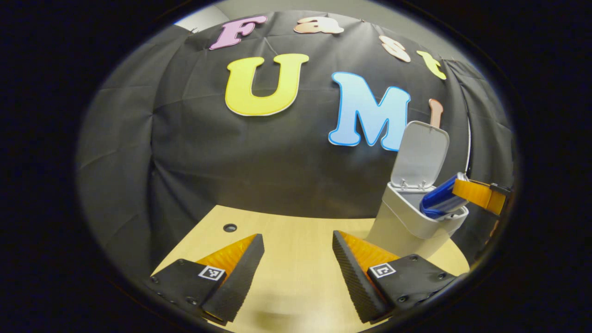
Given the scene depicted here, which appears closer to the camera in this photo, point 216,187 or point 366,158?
point 366,158

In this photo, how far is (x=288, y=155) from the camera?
21.45 inches

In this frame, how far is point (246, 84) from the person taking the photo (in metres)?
0.47

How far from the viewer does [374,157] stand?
1.717 feet

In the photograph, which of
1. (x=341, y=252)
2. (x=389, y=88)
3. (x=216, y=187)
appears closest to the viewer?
(x=341, y=252)

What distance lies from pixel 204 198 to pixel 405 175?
84.5 centimetres

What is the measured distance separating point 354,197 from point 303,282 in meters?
0.43

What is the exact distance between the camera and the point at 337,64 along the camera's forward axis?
42.8cm

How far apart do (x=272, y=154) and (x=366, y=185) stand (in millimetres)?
406

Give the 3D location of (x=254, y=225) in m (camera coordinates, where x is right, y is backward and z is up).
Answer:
(-0.175, -0.563, -0.258)

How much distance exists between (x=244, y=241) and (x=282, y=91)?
54.2 centimetres

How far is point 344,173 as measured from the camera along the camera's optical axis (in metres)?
0.55

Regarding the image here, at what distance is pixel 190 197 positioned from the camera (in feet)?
2.09

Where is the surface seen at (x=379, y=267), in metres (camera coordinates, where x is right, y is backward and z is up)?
(0.052, -0.064, -0.068)

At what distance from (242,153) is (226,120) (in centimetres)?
16.8

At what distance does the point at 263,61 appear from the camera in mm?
439

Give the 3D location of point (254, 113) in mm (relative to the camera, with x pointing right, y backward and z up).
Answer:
(-155, -500, 246)

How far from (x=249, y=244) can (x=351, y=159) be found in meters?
0.50

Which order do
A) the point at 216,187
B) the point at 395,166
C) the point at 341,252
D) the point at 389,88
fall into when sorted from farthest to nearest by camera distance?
the point at 216,187 > the point at 389,88 > the point at 395,166 > the point at 341,252

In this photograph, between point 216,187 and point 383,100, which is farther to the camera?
point 216,187

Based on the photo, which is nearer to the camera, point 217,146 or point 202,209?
point 217,146

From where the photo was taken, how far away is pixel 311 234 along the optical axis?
540 millimetres

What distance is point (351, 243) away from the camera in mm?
111
